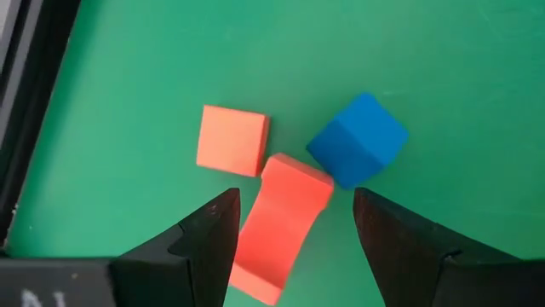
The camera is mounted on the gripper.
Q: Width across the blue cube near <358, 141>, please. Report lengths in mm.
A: 37 millimetres.
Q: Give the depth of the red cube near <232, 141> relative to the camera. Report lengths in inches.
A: 5.1 inches.
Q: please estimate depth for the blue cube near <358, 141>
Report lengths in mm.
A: 118 millimetres.
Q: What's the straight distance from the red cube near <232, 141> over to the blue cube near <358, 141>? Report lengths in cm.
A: 5.7 centimetres.
